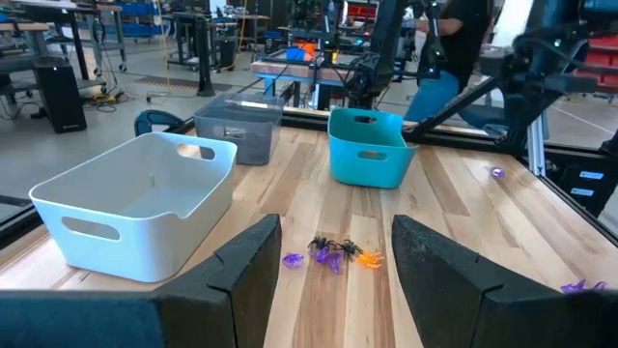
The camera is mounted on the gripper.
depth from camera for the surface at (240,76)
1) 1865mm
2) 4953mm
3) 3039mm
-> 2
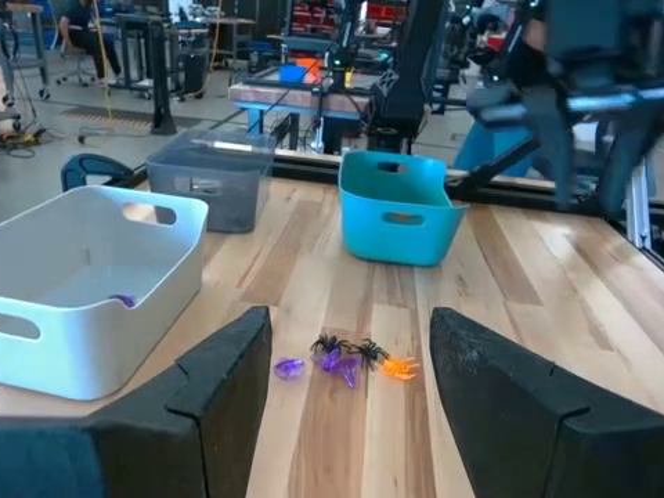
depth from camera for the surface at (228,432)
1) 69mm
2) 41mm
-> 1
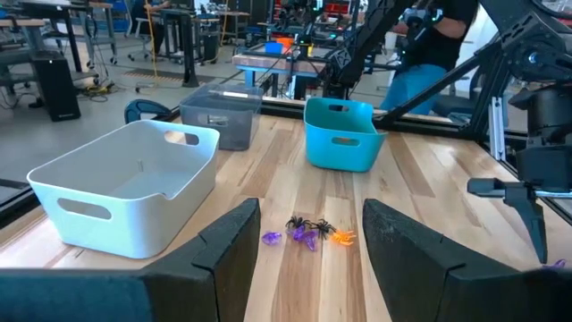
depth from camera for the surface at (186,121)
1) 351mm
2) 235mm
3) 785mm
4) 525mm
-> 4
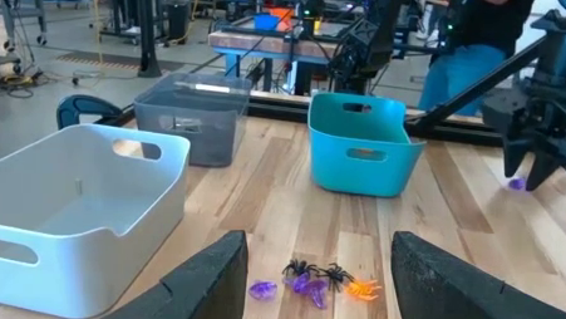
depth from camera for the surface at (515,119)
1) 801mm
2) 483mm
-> 2
